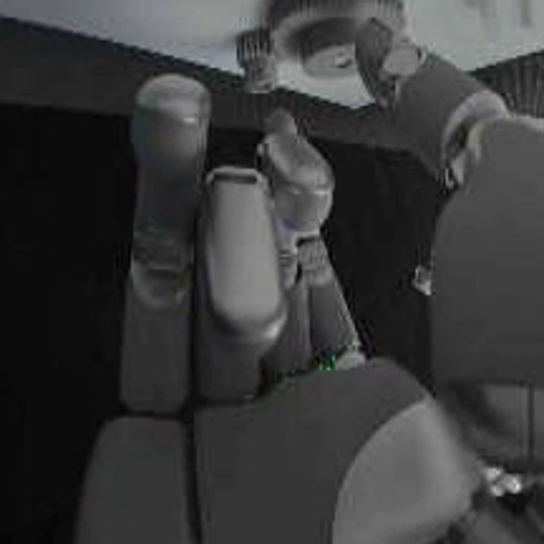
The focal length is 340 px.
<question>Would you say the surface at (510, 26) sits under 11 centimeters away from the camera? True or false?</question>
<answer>false</answer>
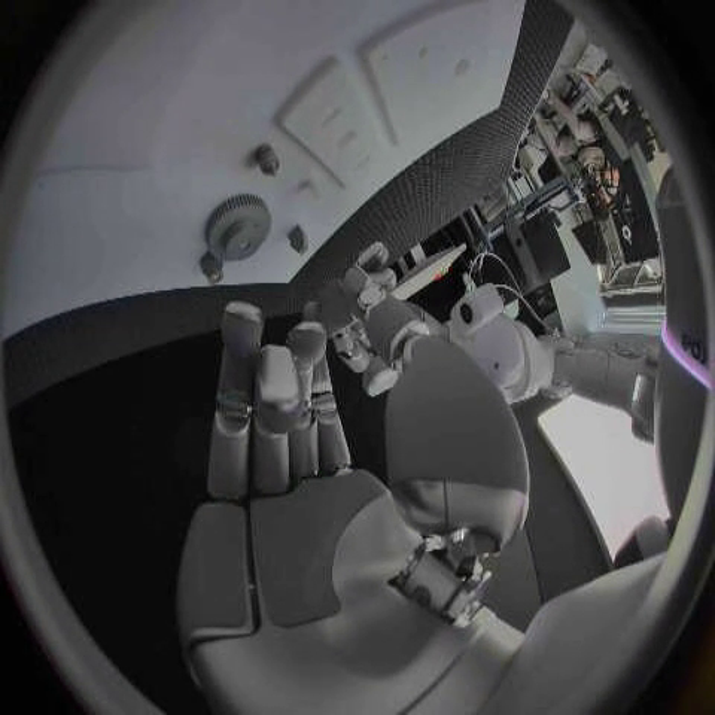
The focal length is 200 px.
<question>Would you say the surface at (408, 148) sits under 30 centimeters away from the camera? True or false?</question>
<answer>true</answer>
